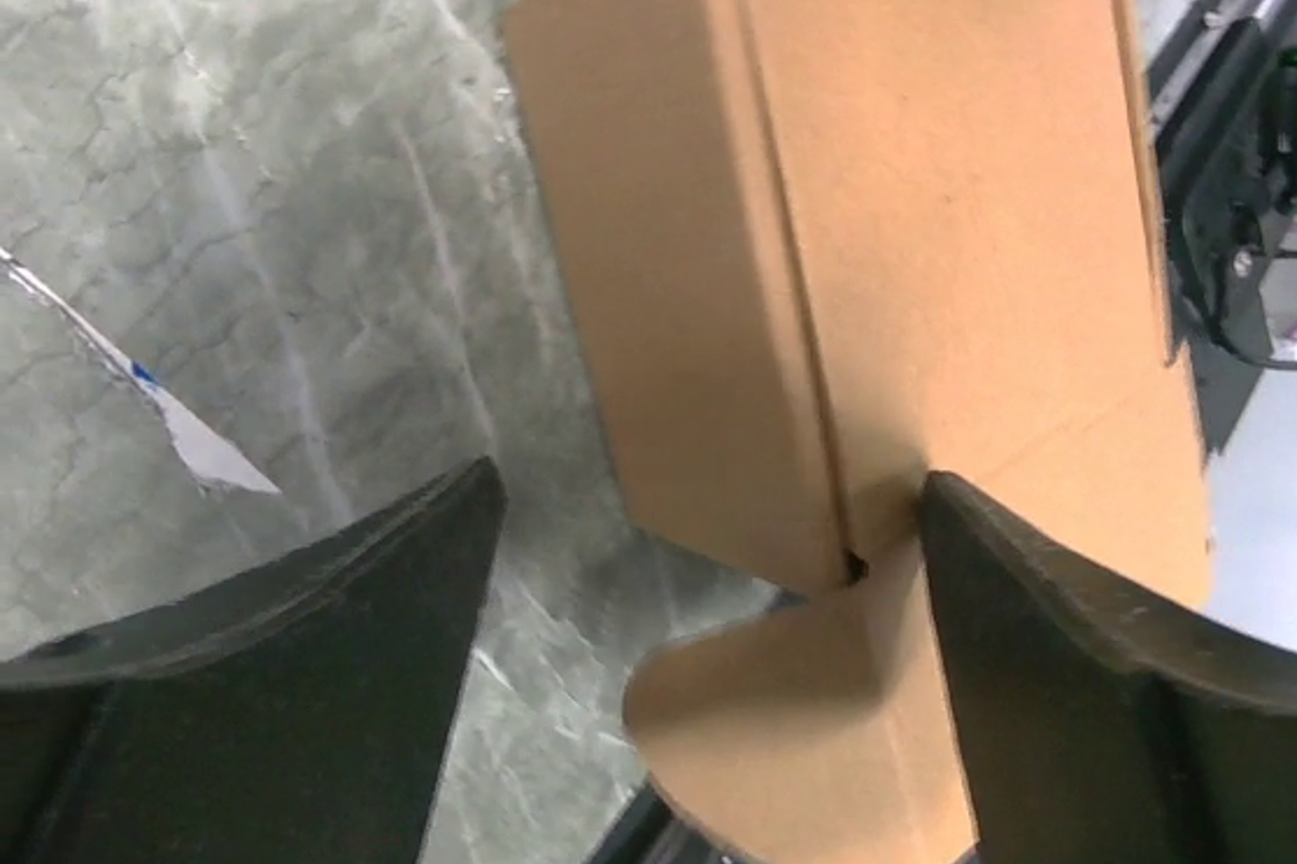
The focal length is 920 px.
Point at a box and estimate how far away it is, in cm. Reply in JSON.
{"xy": [841, 145], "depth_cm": 13.6}
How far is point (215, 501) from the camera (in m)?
0.14
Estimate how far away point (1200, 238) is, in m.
0.34
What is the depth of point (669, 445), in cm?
16.6
